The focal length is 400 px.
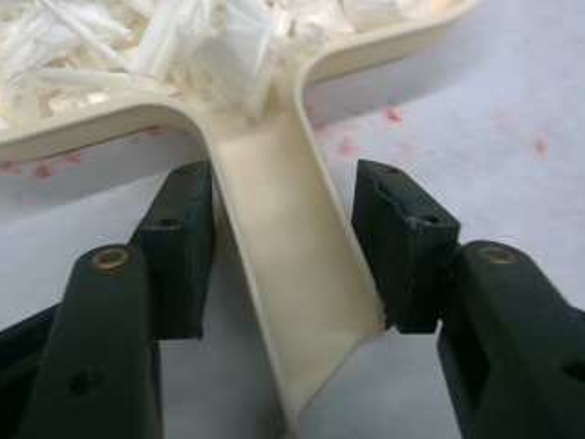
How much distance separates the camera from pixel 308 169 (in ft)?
0.373

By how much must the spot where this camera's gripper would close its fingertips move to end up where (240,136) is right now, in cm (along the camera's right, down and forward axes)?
(-1.2, -2.0, 0.8)

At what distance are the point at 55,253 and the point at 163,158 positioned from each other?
0.129 feet

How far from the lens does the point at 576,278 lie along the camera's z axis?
4.74 inches

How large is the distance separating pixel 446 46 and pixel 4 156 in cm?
13.5

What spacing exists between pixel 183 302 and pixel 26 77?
7.7cm

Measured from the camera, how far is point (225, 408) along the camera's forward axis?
0.333ft

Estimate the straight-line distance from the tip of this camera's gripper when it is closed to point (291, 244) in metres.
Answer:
0.012

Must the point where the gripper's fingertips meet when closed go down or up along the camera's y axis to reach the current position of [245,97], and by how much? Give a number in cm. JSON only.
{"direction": "up", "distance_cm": 3.0}

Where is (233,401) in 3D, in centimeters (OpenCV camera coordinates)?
(-1.6, 4.7, 10.2)

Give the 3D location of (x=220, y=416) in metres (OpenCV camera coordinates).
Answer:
(-0.019, 0.051, 0.101)

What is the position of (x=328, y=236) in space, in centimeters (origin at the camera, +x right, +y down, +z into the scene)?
(0.9, 0.4, 10.4)

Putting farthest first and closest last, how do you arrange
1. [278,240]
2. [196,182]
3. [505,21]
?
[505,21], [278,240], [196,182]

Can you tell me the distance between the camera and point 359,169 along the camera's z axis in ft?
0.318

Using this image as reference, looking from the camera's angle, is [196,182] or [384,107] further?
[384,107]

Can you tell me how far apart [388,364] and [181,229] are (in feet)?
0.233

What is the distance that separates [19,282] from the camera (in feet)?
0.330

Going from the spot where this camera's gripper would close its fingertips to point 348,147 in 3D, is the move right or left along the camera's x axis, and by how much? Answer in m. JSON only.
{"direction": "right", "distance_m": 0.020}

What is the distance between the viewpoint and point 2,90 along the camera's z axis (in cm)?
9.8

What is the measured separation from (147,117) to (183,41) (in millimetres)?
22

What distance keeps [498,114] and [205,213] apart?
0.323ft

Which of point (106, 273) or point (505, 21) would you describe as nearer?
point (106, 273)

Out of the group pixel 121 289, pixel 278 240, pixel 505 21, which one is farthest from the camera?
pixel 505 21

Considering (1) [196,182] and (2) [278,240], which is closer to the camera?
(1) [196,182]

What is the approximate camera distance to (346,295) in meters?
0.102

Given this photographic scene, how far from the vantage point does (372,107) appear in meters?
0.124

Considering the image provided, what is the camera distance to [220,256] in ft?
0.358
